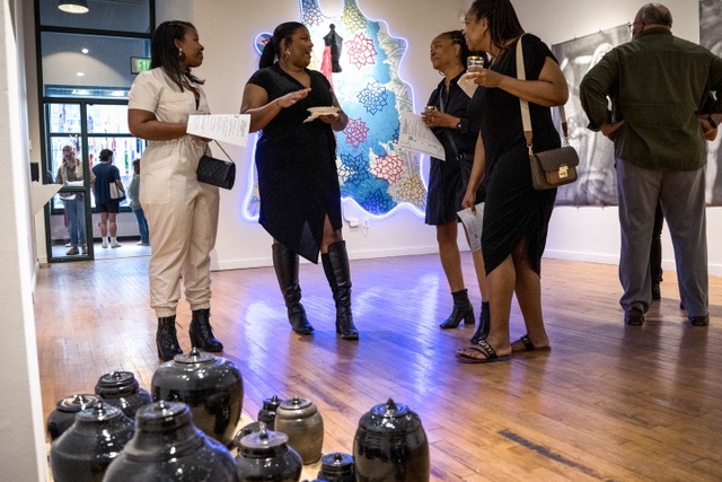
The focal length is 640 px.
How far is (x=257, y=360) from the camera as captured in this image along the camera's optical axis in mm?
2597

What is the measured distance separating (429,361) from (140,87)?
1.54m

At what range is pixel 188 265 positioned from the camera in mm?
2704

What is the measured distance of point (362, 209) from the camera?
7143 millimetres

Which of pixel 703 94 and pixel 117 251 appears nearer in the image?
pixel 703 94

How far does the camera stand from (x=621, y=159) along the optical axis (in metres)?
3.17

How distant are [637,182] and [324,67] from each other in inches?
163

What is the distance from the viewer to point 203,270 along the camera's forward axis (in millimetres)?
2710

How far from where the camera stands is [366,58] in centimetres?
708

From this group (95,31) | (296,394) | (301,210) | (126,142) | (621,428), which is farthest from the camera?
(126,142)

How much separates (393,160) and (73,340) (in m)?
4.66

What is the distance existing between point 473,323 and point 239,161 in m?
3.81

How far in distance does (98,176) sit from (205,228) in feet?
25.3

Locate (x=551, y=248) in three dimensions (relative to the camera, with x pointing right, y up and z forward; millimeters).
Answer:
(1979, -83, 6659)

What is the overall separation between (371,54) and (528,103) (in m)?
4.98

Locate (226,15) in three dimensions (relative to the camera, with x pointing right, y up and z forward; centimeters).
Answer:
(-132, 221, 637)

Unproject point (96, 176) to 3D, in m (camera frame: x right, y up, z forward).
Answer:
(-3.91, 0.95, 9.62)

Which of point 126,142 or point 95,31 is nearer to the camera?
point 95,31

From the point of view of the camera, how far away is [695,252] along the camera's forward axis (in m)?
3.12

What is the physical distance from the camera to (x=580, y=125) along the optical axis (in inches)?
241

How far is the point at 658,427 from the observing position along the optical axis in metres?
1.72

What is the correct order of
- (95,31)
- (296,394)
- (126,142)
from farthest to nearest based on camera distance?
(126,142), (95,31), (296,394)

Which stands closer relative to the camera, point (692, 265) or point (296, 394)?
point (296, 394)
